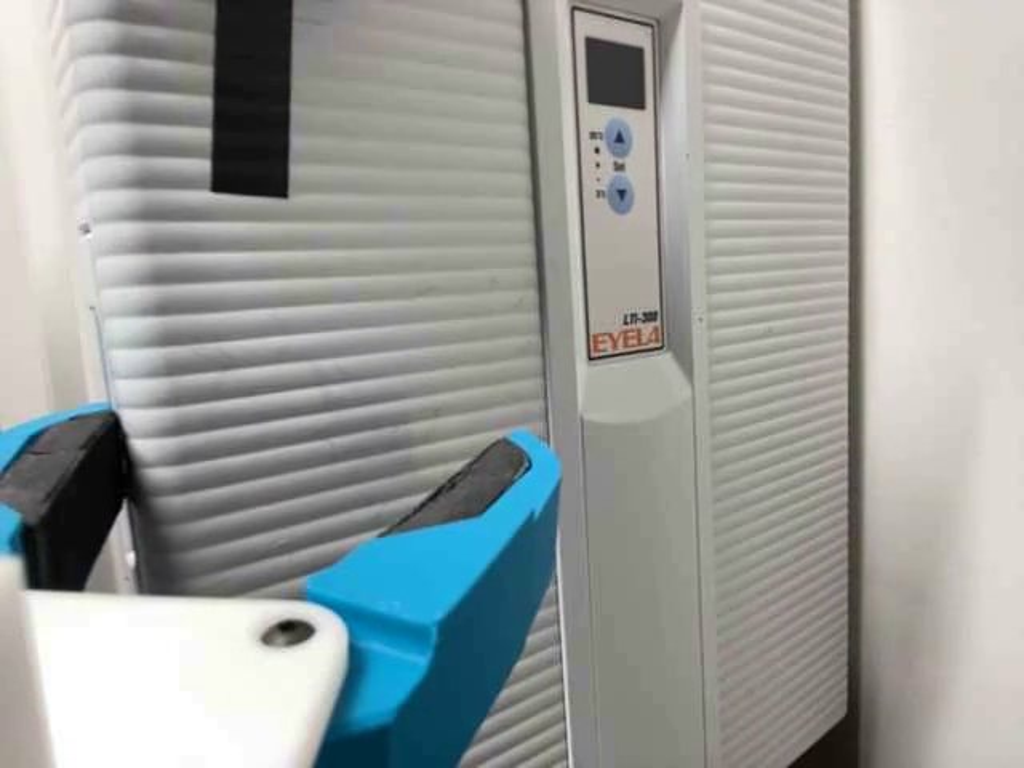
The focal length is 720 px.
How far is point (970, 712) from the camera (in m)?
0.248
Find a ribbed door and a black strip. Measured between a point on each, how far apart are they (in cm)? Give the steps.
Ribbed door: at (322, 306), depth ≈ 15.1 cm
Black strip: at (253, 96), depth ≈ 14.0 cm
Gap in the image plane ≈ 4.0 cm
Depth gap = 15.1 − 14.0 = 1.1 cm
Straight-line distance = √(gap in the image plane² + depth gap²) = √(4.0² + 1.1²) = 4.1 cm
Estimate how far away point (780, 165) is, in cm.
22.1
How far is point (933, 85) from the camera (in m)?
0.229
